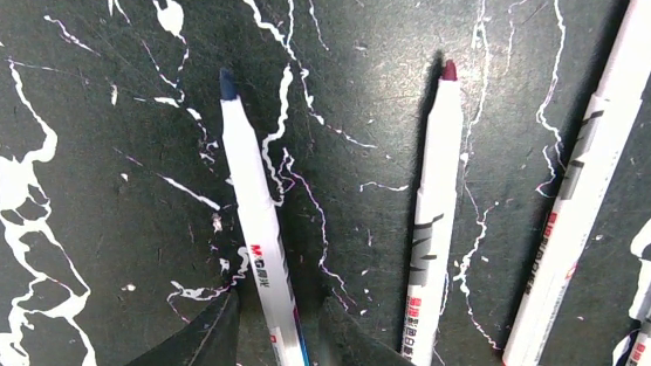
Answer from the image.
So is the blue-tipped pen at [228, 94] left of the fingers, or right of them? Left.
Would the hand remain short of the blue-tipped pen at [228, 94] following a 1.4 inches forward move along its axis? No.
